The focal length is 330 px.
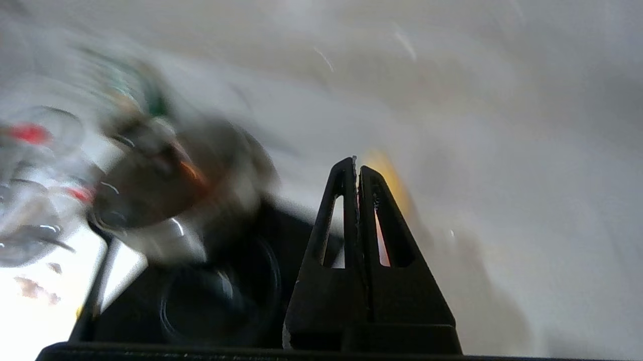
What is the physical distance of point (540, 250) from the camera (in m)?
0.47

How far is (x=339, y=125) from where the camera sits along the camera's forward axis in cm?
50.0

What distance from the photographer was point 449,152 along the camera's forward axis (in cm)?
44.1

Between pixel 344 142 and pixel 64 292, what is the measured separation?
0.52m

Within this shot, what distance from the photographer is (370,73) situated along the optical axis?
403 millimetres

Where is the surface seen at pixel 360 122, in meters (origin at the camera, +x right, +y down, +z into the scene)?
(0.054, -0.092, 0.474)

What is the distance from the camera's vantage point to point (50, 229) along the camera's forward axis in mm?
579

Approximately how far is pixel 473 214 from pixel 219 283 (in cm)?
40.8

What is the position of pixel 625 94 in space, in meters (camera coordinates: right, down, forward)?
(0.268, -0.081, 0.286)

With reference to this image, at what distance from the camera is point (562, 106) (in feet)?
1.05

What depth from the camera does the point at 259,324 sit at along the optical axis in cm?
46.4

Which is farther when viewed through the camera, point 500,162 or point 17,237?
point 17,237

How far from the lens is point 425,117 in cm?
41.6

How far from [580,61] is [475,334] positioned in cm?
33.6

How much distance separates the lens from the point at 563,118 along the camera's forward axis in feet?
1.08

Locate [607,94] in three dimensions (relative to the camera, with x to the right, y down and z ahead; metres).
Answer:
(0.258, -0.083, 0.294)

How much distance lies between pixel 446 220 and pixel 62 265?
2.161 ft

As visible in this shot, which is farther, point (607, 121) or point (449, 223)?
point (449, 223)

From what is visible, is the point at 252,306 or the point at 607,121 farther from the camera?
the point at 252,306

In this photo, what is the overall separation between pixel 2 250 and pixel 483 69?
2.606 feet

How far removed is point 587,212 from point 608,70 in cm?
19.8
